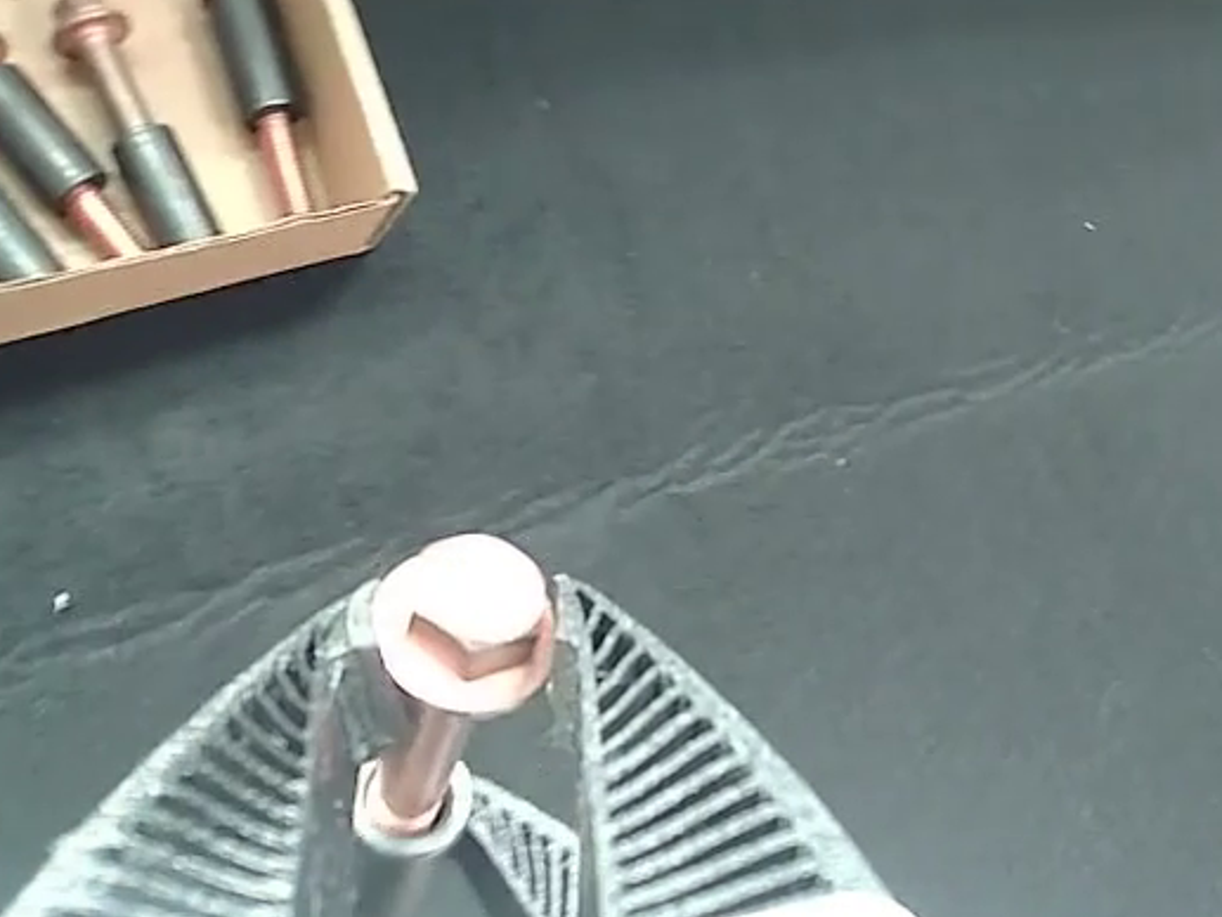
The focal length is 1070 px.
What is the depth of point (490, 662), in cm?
11.8
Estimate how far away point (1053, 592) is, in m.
0.34
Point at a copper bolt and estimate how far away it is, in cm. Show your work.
Location: (462, 615)
Opposite edges: (395, 683), (539, 689)
Size in pixels = √((539 - 395)² + (689 - 683)²) = 144 px
Physical size ≈ 1.6 cm
Distance = focal length × physical size / size in pixels = 1070 × 1.6 / 144 = 11.9 cm
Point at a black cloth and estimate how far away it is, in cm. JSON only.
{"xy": [845, 289], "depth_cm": 32.5}
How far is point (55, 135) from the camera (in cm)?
24.0
